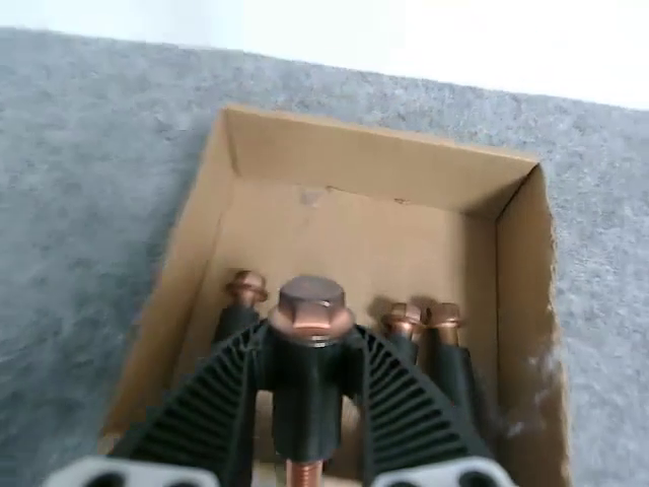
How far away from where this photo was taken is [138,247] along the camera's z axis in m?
0.240

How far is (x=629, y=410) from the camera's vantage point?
0.716 ft

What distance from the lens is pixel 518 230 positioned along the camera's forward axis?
0.756 ft

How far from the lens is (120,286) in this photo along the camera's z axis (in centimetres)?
22.8

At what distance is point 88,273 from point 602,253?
0.914ft

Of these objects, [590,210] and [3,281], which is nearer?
[3,281]

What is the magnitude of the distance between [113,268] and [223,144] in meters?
0.084

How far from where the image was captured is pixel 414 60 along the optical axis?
0.325 metres

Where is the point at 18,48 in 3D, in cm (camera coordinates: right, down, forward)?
(-21.6, -13.3, 30.8)

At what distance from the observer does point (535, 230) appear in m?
0.213

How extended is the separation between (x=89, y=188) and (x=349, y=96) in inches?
6.71

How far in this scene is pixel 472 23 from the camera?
29.7 centimetres

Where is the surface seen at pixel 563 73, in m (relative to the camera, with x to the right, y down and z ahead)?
(0.158, -0.119, 0.322)

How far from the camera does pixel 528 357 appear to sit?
0.623 ft

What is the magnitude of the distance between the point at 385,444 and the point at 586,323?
0.199 meters

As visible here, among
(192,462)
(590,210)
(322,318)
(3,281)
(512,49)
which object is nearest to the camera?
(192,462)

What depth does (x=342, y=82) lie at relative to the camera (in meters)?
0.318

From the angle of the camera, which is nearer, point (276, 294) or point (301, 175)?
point (276, 294)

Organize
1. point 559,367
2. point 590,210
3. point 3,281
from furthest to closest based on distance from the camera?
point 590,210 > point 3,281 > point 559,367

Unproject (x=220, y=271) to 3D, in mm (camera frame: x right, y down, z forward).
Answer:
(-59, 14, 234)

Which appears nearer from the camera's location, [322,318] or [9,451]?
[322,318]

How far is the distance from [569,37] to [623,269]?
154mm

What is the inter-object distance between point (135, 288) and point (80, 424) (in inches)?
2.53
